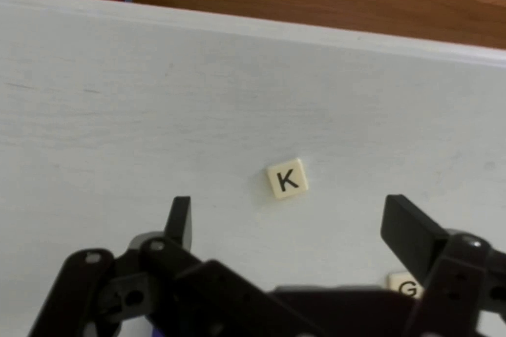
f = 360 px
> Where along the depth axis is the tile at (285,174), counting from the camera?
190 mm
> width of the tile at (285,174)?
19 mm
